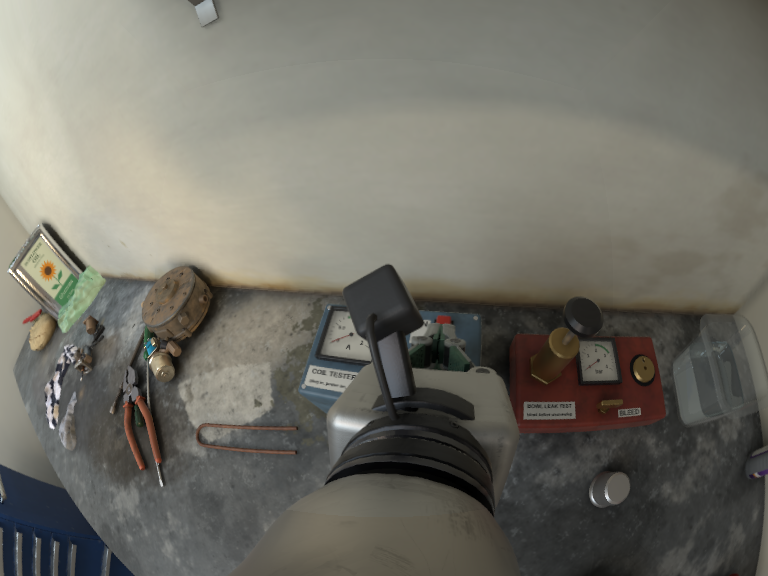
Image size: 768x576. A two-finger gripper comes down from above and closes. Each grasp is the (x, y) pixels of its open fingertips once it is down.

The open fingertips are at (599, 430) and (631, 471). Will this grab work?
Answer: No

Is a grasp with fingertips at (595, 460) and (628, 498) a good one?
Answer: Yes

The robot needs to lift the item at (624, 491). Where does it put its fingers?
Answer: [[602, 513], [607, 466]]

